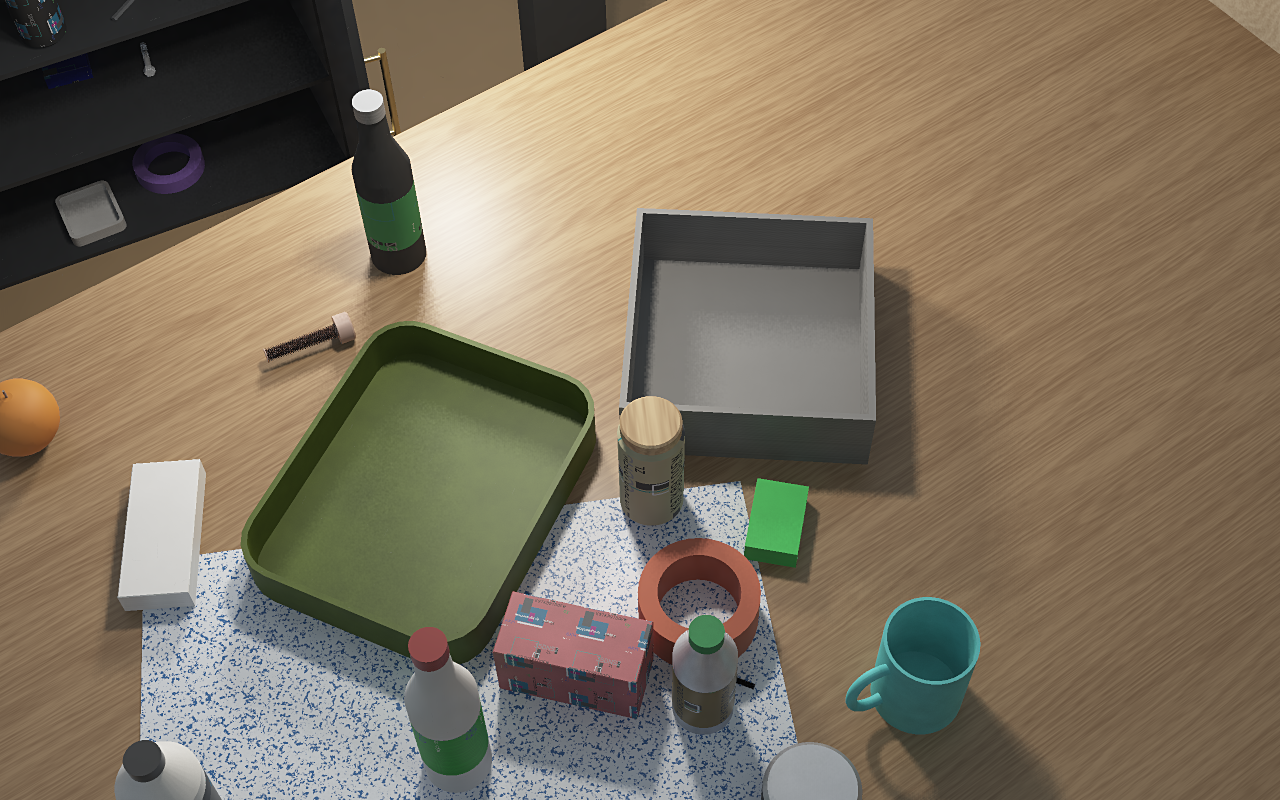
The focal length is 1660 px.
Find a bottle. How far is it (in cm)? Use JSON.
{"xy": [446, 715], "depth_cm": 132.2}
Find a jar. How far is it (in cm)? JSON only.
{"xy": [651, 460], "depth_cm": 149.2}
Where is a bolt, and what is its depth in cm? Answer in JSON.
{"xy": [320, 336], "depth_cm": 170.2}
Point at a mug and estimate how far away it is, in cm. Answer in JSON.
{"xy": [925, 654], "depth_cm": 151.1}
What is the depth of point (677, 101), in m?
1.912
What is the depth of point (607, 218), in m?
1.814
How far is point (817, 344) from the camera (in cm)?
171.1
